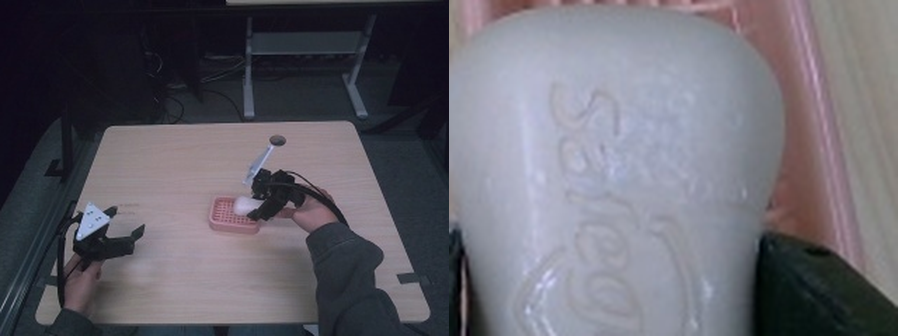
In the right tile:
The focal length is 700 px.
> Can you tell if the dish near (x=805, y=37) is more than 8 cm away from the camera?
yes
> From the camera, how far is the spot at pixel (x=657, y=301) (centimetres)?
7.9 cm
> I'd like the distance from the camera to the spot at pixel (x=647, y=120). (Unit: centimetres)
8.3 cm
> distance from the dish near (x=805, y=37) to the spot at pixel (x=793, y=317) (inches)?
4.5 in
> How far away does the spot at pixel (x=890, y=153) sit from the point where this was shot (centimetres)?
21.9 cm
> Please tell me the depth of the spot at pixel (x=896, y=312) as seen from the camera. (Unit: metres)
0.079 m
